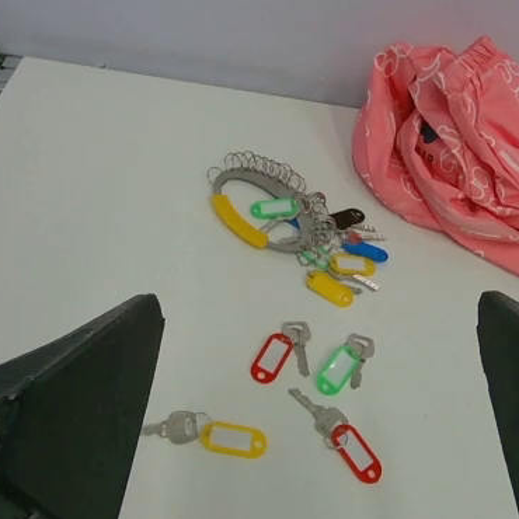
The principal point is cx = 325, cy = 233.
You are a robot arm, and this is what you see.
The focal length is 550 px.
Q1. Could you work out the 3D offset from the gripper's fingertips to the yellow oblong tag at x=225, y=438? Three numbers please, in centimetres, along the camera axes: x right, y up, z backward.
A1. (-7.1, -13.1, -24.9)

